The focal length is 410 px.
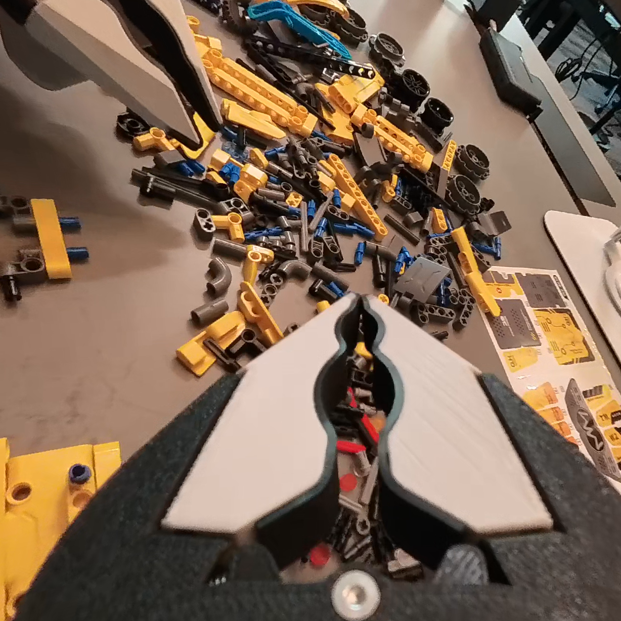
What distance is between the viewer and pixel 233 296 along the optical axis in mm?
219

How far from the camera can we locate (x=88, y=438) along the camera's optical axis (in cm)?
16.4

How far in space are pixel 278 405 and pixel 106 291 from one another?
13.8 centimetres

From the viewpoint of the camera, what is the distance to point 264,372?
0.099 m

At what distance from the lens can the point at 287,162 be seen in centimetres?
27.5

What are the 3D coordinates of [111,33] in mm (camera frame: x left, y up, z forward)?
(71, 101, 170)

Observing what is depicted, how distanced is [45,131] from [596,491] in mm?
268

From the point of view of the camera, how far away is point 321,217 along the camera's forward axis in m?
0.267

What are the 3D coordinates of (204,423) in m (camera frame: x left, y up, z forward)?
(0.021, -0.023, 0.085)

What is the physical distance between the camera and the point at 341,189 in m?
0.294

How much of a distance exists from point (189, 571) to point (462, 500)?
4.3 cm

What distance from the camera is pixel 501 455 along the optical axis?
2.76 inches

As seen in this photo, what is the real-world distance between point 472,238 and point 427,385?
26.8cm

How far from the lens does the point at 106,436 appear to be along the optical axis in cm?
16.6

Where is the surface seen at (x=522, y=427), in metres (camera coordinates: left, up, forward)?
(-0.043, -0.024, 0.076)

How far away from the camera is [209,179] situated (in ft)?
0.802

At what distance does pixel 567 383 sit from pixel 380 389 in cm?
26.0
